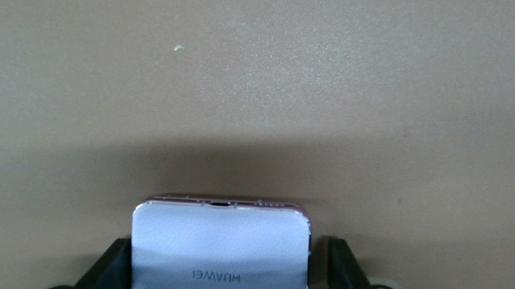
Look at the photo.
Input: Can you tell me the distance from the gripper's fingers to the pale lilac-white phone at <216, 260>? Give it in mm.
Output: About 33 mm
